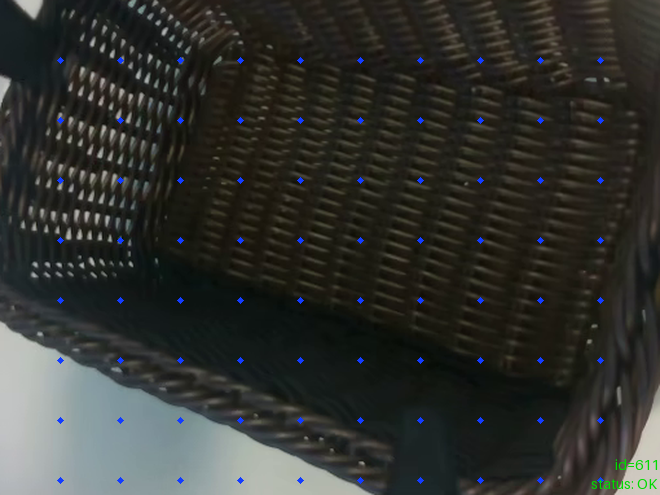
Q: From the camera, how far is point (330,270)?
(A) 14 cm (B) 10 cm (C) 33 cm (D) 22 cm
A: C
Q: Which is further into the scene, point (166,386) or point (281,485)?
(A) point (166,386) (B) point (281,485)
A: B
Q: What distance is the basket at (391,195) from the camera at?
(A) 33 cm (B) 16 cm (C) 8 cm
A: A
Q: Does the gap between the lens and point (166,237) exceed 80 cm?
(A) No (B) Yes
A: A
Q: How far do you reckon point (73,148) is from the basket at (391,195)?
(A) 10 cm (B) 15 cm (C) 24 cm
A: B
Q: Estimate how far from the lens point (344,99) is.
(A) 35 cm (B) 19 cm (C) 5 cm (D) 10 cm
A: A
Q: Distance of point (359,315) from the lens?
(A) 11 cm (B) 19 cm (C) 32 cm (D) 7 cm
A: C
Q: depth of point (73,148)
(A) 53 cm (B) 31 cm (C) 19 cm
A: B
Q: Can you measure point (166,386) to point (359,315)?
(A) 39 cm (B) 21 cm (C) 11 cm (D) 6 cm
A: C
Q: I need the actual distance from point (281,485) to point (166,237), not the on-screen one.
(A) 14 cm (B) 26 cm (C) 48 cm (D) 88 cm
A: A
